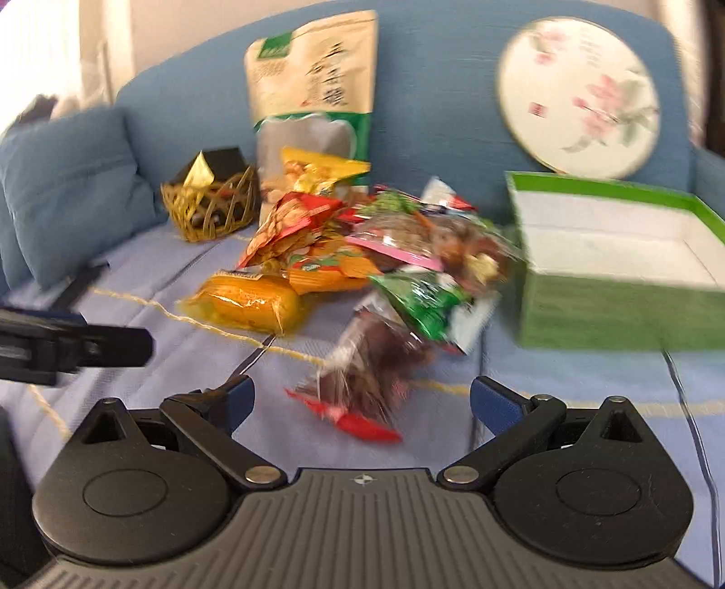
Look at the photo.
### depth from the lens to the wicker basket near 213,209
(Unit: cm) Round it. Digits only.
38

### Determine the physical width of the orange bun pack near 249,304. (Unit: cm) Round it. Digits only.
4

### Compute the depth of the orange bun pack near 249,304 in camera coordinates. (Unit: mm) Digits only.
237

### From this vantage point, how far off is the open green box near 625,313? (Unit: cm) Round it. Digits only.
17

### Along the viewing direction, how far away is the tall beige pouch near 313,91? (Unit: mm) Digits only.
334

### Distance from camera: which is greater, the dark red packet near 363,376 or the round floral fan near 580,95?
round floral fan

